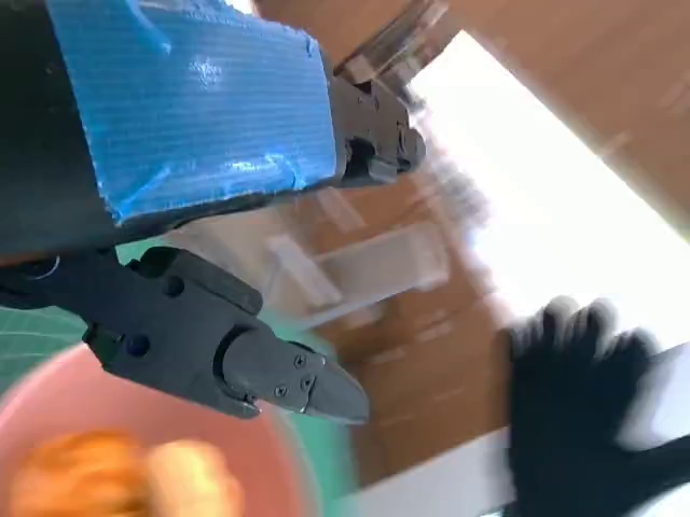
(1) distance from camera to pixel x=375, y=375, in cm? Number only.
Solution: 209.2
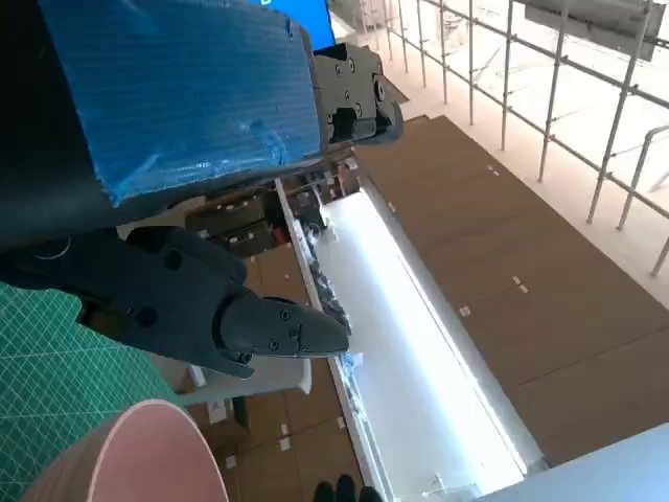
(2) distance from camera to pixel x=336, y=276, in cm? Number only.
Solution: 300.2
